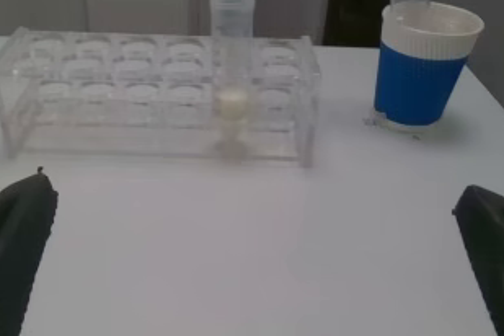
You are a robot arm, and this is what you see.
How wide is the blue paper cup where the fingers would close on it?
Options: 6.4 centimeters | 18.0 centimeters | 3.8 centimeters | 10.7 centimeters

6.4 centimeters

Along the viewing direction, how far away is the blue paper cup?
Options: 40.5 centimeters | 67.9 centimeters

40.5 centimeters

Along whichever side is longest, how long is the blue paper cup?
Options: 10.2 centimeters | 6.7 centimeters | 15.5 centimeters | 23.5 centimeters

10.2 centimeters

